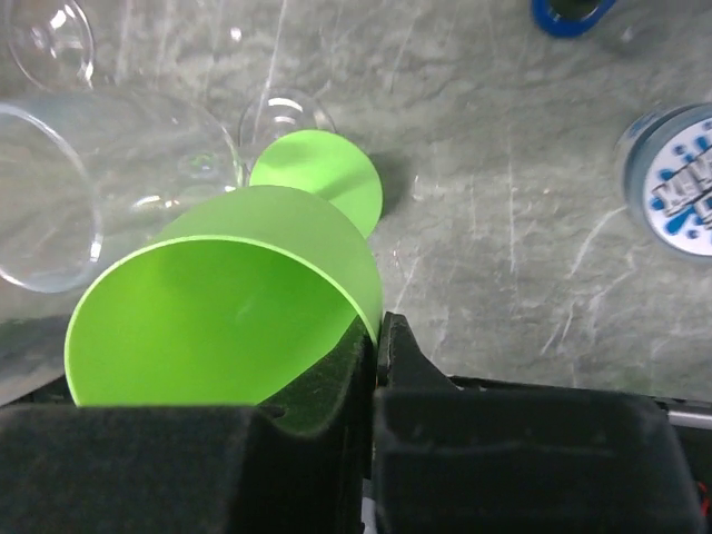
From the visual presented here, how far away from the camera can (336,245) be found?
0.132 m

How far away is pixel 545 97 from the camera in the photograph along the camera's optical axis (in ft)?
0.831

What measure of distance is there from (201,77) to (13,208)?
0.592ft

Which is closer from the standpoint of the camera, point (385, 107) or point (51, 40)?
point (385, 107)

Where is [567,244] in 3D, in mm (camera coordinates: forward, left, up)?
(275, -126, 13)

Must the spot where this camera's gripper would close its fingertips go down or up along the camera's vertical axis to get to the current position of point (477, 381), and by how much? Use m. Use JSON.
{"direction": "down", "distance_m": 0.060}

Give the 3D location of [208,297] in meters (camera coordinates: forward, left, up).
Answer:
(0.170, 0.050, -0.010)

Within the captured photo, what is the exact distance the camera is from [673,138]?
181mm

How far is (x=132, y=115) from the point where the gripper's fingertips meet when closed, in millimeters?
112

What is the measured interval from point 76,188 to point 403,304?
20.5 centimetres

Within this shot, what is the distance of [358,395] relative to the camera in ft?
0.280

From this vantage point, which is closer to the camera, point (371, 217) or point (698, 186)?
point (698, 186)

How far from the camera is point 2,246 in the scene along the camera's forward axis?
16.8 centimetres

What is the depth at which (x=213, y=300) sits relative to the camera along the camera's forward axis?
0.172m

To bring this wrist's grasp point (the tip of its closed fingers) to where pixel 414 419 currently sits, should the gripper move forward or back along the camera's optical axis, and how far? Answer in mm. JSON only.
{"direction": "back", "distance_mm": 116}

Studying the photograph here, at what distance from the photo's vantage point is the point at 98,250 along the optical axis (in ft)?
0.498

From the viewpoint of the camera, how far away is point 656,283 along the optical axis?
10.42 inches

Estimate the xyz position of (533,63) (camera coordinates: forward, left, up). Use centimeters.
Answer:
(25.0, -9.5, 10.9)

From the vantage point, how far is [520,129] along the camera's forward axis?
263mm

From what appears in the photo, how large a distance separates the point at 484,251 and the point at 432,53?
11.9cm

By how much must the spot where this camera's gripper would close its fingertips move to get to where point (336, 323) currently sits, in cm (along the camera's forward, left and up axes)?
(4.1, 1.6, -0.4)

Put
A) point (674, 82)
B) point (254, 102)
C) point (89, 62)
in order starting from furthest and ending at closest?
point (89, 62), point (254, 102), point (674, 82)

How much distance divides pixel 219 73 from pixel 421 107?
0.431 feet

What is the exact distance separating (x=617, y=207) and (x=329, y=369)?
22.8 centimetres

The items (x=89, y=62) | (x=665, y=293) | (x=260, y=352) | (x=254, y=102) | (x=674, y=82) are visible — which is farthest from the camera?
(x=89, y=62)

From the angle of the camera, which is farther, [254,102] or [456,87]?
[254,102]

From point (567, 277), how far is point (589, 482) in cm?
27.6
